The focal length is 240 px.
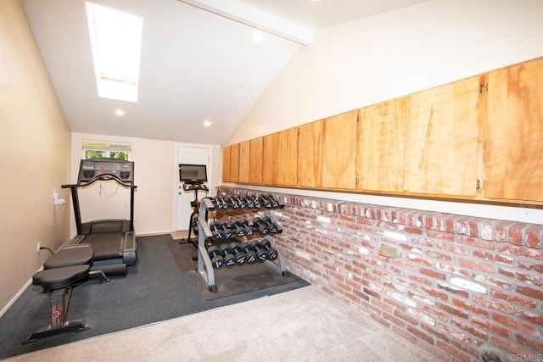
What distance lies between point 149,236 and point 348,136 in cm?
519

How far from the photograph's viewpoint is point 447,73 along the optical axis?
187 centimetres

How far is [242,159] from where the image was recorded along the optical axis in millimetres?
4781

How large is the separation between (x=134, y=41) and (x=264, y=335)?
4550 millimetres

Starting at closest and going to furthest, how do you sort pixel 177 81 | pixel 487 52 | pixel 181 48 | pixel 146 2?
pixel 487 52, pixel 146 2, pixel 181 48, pixel 177 81

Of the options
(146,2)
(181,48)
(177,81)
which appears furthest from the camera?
(177,81)

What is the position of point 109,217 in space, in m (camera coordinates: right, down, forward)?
(-3.79, 0.85, 5.54)

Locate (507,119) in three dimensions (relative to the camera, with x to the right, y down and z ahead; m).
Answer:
(1.39, -0.37, 1.40)

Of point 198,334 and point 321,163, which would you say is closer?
point 198,334

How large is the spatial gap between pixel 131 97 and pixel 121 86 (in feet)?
0.89

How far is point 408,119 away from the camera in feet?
6.29

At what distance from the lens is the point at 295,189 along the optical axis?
3.74m

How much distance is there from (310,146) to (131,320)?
2679 millimetres

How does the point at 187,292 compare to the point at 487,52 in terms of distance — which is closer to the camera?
the point at 487,52

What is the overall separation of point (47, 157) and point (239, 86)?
126 inches

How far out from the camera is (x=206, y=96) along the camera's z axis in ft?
14.5

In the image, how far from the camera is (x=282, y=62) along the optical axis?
3.83 meters

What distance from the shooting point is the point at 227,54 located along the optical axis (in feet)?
11.7

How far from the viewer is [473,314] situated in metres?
1.70

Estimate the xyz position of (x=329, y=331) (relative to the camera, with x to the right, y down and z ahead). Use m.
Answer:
(0.54, 1.40, 2.22)

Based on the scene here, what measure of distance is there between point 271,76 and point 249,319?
144 inches

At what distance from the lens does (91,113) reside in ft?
15.0
